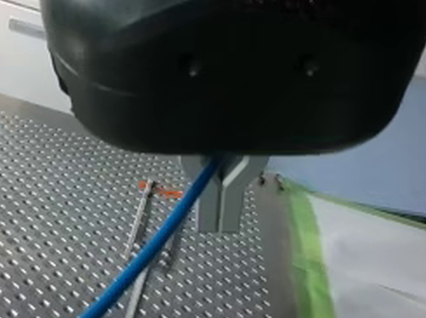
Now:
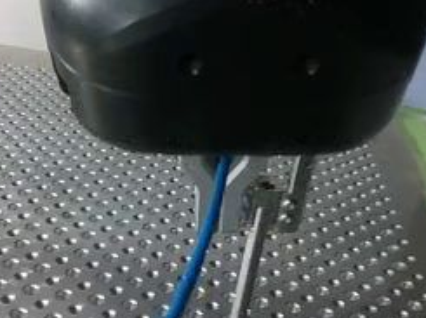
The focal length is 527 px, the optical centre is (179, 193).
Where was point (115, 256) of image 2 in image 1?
[46, 278]
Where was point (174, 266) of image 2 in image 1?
[91, 290]
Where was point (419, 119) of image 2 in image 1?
[303, 196]
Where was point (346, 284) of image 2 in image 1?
[215, 316]
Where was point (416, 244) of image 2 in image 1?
[272, 293]
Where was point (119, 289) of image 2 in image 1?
[46, 303]
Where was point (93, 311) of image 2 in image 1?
[25, 317]
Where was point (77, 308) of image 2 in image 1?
[13, 313]
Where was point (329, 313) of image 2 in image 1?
out of view
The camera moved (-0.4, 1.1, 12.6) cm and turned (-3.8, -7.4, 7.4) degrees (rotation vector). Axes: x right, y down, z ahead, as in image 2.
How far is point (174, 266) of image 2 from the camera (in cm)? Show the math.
In image 1: (91, 290)
Lens distortion: small
Corrected for the turn = (91, 290) rotated by (3.8, 7.4, -7.4) degrees = (171, 259)
Parallax in y = 259 − 266 = -7 px, too small to triangulate
Estimated depth ≈ 35.3 cm
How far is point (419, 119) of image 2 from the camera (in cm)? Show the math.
In image 1: (303, 196)
Lens distortion: small
Corrected for the turn = (303, 196) rotated by (3.8, 7.4, -7.4) degrees = (375, 139)
Parallax in x = 375 − 419 = -44 px
Pixels from centre = 375 − 179 = 196 px
Depth = (focal length × move right − pixels from centre × move ahead) / parallax = (527 × (-0.4) − 196 × 12.6) / (-44) = (-210.8 − 2469.6) / (-44) = -2680.4 / (-44) = 60.9 cm
